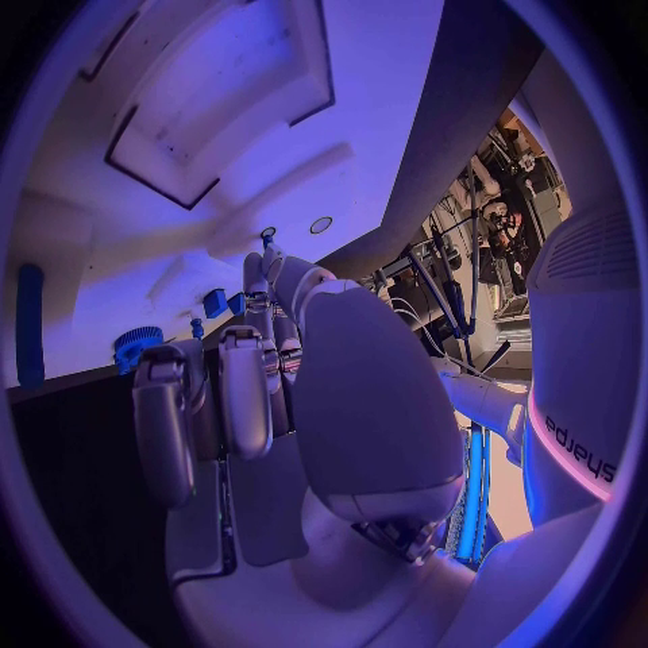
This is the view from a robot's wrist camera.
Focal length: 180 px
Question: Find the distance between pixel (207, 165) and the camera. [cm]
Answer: ~4.9 cm

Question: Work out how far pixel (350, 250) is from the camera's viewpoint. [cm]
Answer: ~28.9 cm

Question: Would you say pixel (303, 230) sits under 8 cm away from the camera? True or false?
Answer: False

